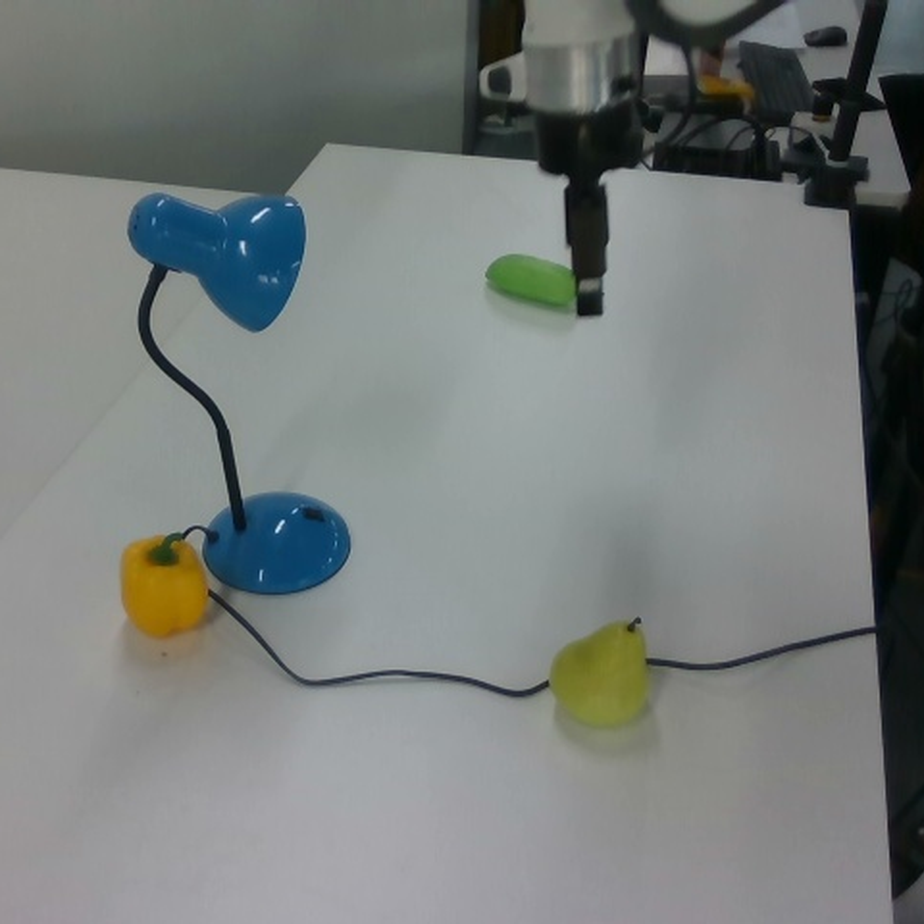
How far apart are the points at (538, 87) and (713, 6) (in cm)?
16.9
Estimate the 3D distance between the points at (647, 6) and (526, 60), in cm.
14.3
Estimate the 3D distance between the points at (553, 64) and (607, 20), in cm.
4.8
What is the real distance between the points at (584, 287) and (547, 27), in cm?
20.2
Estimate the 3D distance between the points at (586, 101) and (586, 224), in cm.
9.2
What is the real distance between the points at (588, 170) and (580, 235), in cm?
5.3
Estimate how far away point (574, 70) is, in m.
0.88
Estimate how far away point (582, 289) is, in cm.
95.0
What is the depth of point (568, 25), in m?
0.87
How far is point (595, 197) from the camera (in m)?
0.93
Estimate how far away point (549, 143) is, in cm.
92.5
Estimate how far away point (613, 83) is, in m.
0.89
